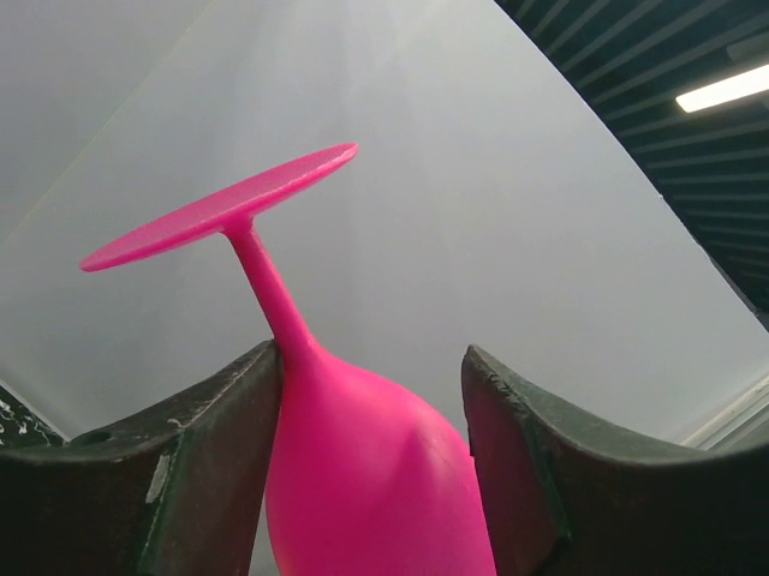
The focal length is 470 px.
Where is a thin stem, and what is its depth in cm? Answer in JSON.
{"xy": [297, 345], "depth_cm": 14.3}
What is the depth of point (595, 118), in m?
0.665
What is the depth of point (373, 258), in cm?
72.5
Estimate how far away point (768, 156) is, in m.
2.352
